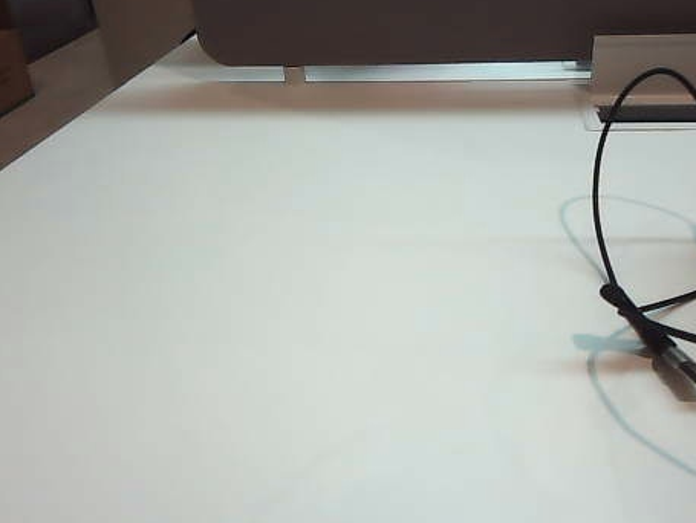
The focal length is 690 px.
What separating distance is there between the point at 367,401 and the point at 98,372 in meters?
0.14

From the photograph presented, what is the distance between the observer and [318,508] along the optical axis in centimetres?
27.7

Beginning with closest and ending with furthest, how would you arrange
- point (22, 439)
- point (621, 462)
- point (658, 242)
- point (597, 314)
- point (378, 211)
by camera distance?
1. point (621, 462)
2. point (22, 439)
3. point (597, 314)
4. point (658, 242)
5. point (378, 211)

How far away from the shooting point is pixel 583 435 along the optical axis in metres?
0.30

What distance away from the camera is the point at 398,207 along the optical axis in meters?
0.51

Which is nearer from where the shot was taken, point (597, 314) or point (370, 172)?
point (597, 314)

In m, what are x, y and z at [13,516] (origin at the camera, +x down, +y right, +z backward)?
(0.104, -0.137, -0.288)

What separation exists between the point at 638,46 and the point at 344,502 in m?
0.57

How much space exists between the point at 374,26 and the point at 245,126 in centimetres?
18.0

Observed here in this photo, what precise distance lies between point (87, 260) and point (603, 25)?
0.54 m

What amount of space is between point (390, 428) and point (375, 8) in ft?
1.76

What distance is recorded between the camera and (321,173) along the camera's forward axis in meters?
0.57

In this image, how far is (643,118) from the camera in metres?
0.63

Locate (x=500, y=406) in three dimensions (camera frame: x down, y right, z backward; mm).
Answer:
(68, 72, -320)

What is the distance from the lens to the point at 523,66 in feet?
2.52

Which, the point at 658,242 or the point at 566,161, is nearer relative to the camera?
the point at 658,242

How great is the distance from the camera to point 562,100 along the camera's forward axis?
689mm

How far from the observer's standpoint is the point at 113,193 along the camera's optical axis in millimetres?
563

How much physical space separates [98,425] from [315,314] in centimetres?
12.8

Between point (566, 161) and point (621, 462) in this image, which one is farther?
point (566, 161)

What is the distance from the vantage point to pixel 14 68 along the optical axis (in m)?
2.76

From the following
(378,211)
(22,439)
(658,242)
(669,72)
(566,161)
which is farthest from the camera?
(669,72)

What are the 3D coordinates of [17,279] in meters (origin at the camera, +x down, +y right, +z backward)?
(0.012, -0.212, -0.458)
